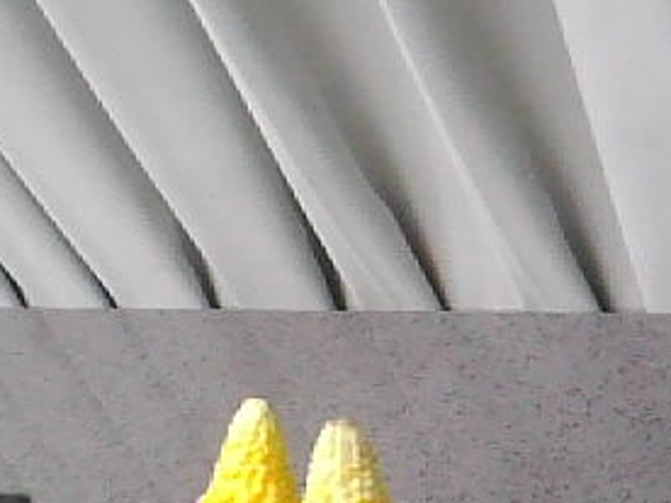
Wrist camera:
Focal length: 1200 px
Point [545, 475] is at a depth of 64.2 centimeters.
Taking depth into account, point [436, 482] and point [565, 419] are 8.1 centimeters apart.
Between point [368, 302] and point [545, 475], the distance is 24.2 centimeters.
